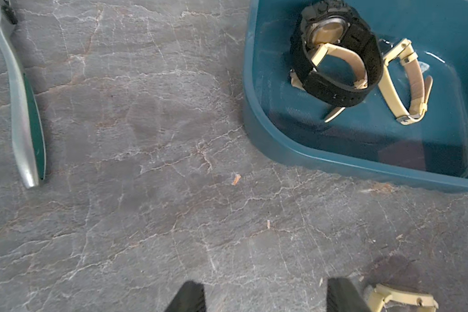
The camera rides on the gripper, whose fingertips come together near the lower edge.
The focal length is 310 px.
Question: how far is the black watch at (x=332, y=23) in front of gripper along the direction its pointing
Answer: about 202mm

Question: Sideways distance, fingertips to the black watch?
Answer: 59mm right

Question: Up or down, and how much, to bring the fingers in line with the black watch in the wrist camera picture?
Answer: 44mm up

